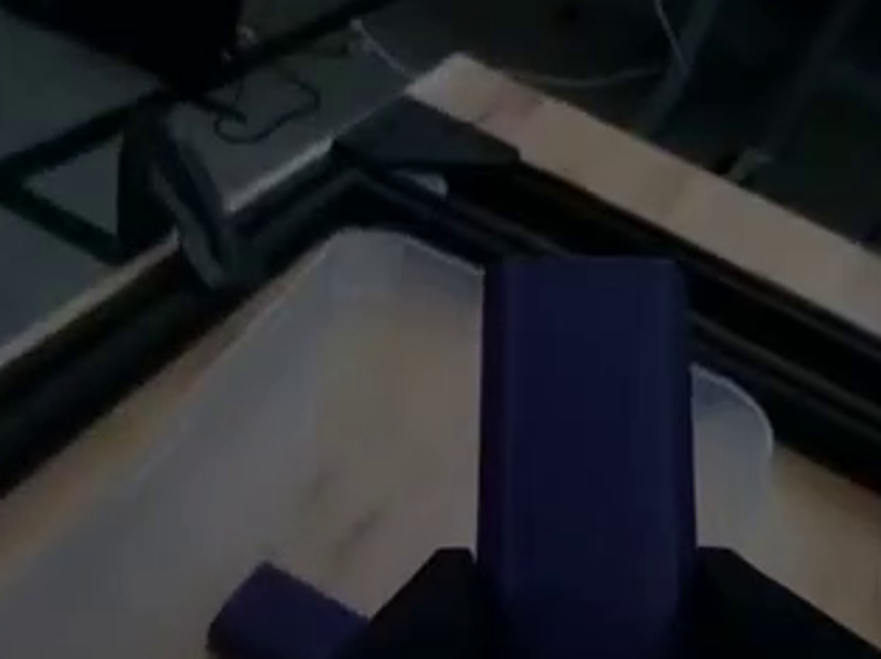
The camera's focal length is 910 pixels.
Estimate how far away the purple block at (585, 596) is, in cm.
9.1
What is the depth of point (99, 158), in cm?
170.0
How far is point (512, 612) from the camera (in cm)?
9.2
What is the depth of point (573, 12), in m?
2.71
